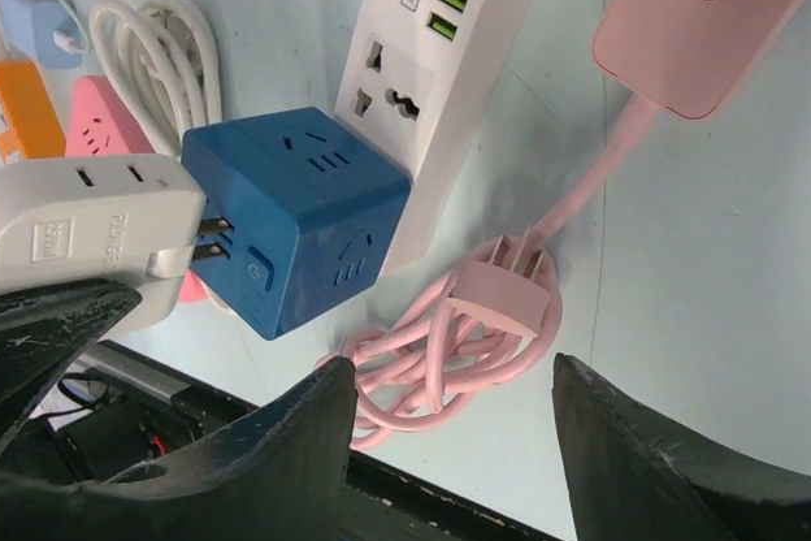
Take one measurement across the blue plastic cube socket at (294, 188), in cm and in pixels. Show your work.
Real size ≈ 7.8 cm
Edges: (282, 112), (316, 316)
Size in the image = sqrt((316 - 282)^2 + (316 - 112)^2) = 207 px
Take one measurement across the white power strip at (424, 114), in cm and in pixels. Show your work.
Real size ≈ 5.6 cm
Edges: (343, 80), (472, 135)
Size in the image = sqrt((472 - 343)^2 + (135 - 80)^2) = 140 px
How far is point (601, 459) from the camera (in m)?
0.100
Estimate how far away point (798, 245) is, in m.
0.180
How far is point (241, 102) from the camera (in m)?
0.307
